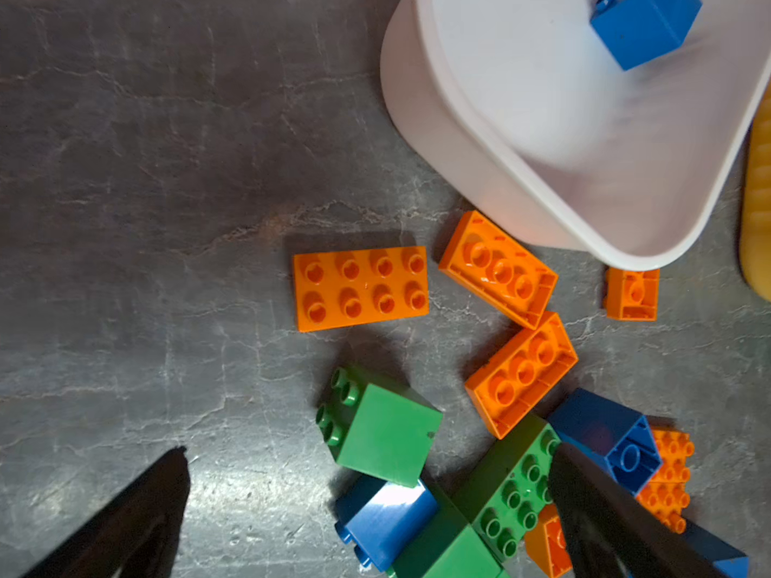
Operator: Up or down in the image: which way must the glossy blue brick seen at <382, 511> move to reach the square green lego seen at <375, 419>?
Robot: up
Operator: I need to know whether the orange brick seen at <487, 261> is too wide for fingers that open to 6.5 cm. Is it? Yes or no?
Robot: no
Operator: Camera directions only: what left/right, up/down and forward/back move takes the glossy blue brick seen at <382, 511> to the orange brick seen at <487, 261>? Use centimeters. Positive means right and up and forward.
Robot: 5.4, 10.7, 2.0
